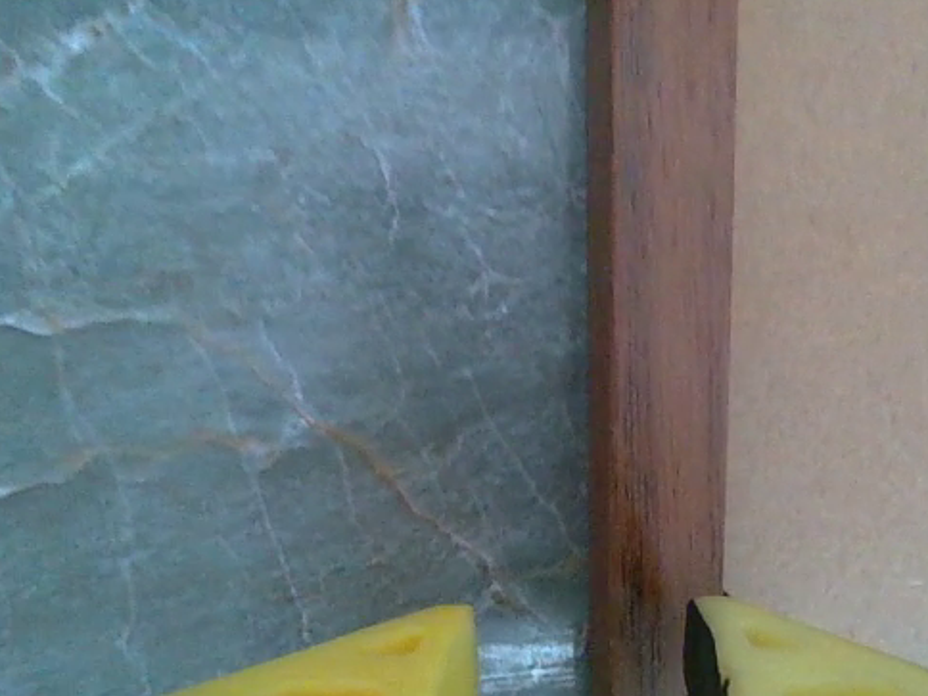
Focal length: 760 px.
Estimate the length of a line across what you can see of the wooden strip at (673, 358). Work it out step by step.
True size: about 1.8 cm
Edges: (593, 358), (727, 358)
Size in the image = 727 - 593 = 134 px
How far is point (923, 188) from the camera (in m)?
0.107
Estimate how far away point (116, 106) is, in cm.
9.1
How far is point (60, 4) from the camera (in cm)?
8.8
